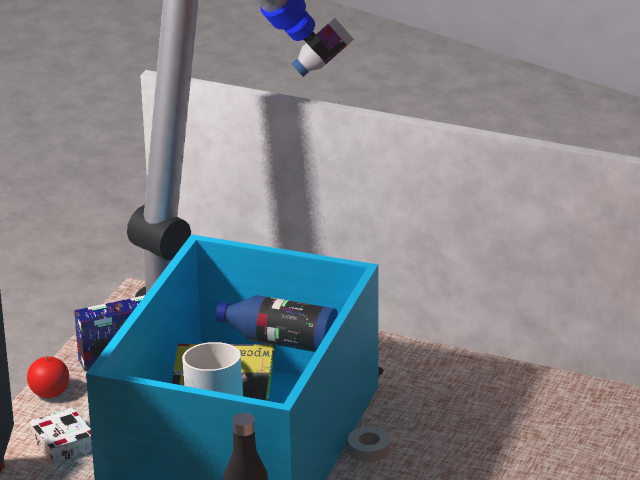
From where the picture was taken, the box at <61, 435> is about three hundred thirty-eight centimetres away.
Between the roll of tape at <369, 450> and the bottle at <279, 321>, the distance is twenty-three centimetres.
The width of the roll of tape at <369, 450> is six centimetres.
